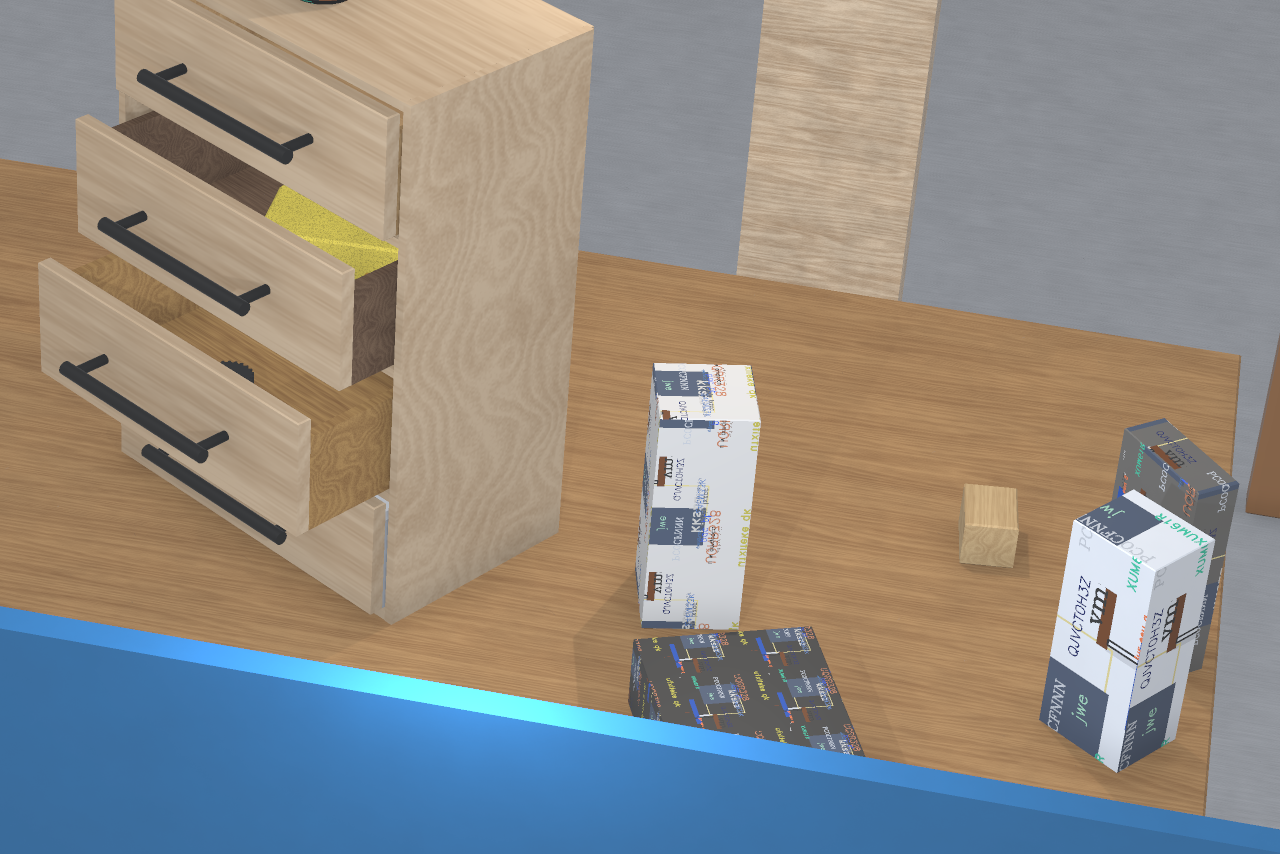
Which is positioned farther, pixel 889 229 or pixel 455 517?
pixel 889 229

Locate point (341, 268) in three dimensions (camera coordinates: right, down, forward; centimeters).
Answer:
(-20.6, -11.0, 236.8)

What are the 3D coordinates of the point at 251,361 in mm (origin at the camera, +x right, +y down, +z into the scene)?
(-299, -50, 2637)

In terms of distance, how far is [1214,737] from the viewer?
4.031 metres

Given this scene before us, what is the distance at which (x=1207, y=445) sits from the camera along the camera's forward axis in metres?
2.851

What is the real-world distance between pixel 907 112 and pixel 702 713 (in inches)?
80.35

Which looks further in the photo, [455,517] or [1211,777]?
[1211,777]

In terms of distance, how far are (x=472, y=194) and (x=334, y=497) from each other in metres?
0.244

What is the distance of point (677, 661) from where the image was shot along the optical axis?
2.459 metres

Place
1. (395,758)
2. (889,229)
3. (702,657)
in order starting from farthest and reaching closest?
(889,229), (702,657), (395,758)

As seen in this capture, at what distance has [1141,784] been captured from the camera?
2.473m

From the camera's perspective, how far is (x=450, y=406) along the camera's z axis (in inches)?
98.61

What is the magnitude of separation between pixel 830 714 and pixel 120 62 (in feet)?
2.318

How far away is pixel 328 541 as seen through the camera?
100.92 inches

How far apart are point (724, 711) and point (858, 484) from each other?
0.402 m

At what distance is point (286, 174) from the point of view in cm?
243.0

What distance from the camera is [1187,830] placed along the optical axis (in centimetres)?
188.5
